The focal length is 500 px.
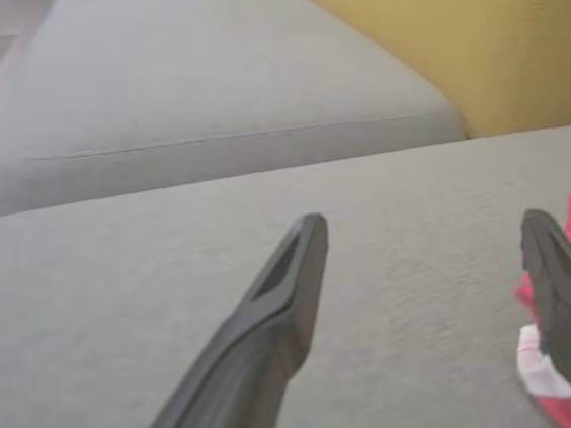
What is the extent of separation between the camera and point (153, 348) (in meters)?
0.27

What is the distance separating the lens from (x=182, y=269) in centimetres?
31.5

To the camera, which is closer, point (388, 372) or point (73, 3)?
point (388, 372)

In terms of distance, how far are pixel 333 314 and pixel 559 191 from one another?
214 millimetres

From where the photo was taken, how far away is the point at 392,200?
0.36 meters

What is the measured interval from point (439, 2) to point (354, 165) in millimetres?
437

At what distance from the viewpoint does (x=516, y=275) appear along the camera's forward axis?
11.03 inches

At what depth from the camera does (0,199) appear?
57.2 cm

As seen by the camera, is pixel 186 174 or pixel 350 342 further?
pixel 186 174

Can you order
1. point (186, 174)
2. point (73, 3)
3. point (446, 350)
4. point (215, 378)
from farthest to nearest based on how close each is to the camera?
point (73, 3) > point (186, 174) > point (446, 350) > point (215, 378)

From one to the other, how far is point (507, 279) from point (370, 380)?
0.344 ft

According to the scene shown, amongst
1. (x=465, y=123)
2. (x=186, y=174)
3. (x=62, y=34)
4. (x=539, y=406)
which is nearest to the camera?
(x=539, y=406)

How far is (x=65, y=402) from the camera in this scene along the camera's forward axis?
24.9 centimetres

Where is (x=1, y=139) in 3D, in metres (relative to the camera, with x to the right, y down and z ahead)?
(-0.292, -0.082, 0.595)

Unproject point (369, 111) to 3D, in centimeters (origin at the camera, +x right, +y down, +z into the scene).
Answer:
(10.3, -13.1, 63.0)

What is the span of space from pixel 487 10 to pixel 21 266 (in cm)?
56.7

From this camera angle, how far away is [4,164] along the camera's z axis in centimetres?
57.3

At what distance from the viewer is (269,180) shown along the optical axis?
0.40 meters

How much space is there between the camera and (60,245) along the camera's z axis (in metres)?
0.35

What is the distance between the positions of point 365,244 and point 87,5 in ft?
2.88

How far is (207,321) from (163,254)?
6.8cm

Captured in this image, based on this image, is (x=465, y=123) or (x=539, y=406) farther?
(x=465, y=123)

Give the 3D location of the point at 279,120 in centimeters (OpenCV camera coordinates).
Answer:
(-0.8, -11.0, 60.1)
